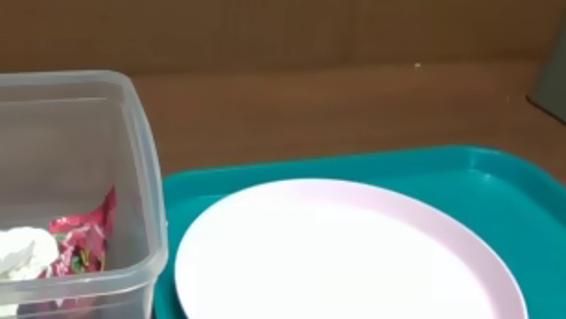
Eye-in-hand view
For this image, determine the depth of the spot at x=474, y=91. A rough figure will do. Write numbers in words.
Twenty-five inches

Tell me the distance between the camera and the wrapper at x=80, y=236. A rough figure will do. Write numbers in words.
Thirteen inches

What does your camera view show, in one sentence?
A pale plate sits on a teal tray on a brown surface, next to a clear plastic container with a red wrapper and something white and crumpled inside.

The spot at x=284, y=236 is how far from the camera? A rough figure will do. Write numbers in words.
Fifteen inches

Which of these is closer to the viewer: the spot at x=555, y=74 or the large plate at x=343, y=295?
The large plate at x=343, y=295

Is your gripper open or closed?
Can't tell; it isn't in view.

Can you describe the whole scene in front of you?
On a brown surface, a teal tray holds a round, pale plate that looks empty. To its left is a clear plastic container with a shiny red wrapper and a crumpled white item in it. Part of a dark grey object shows at the right edge.

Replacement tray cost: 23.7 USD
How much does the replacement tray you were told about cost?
The replacement tray costs 23.7 USD.

